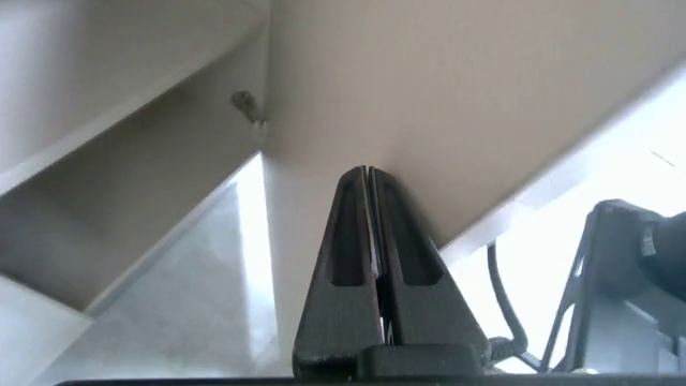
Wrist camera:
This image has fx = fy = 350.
At what distance from the camera does the point at [245, 306] appear (meters)? Digits only.
0.619

For the point at [166, 307] and the point at [66, 273], which is farther from the camera?
point at [166, 307]

the point at [210, 245] or the point at [118, 137] nearer to camera
point at [118, 137]

What is the depth value of the point at [206, 84] (meters)? Digits only.
0.589

How far does the point at [66, 273] sit from the point at [206, 84] (meters)? Digits only.
0.348

Estimate the distance from the camera to the point at [247, 84]. (Unit: meters) Digits only.
0.559

From the point at [247, 84], how far is the point at [166, 307] (meters)? Digits only.
0.387

